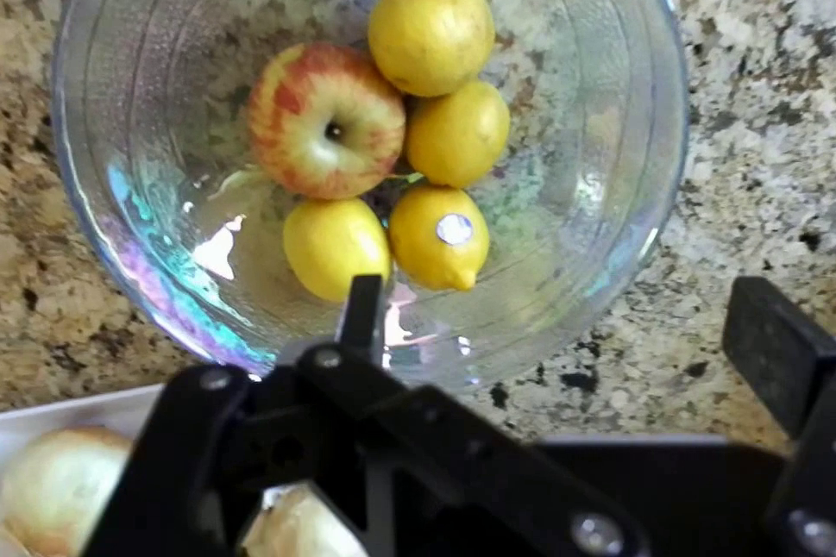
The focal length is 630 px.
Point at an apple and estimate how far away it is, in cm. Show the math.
Position in the image: (327, 109)
Edges: (248, 121), (405, 121)
Apparent size = 405 - 248 = 157 px
Real size ≈ 7.8 cm
Distance = focal length × real size / apparent size = 630 × 7.8 / 157 = 31.3 cm
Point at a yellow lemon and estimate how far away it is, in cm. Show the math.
Position in the image: (335, 236)
Edges: (290, 267), (380, 222)
Apparent size = √((380 - 290)² + (267 - 222)²) = 101 px
Real size ≈ 5.7 cm
Distance = focal length × real size / apparent size = 630 × 5.7 / 101 = 35.6 cm
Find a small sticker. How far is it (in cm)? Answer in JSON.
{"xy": [454, 226], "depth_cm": 35.5}
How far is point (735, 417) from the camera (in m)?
0.536
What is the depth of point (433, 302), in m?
0.420
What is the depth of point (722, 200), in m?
0.437
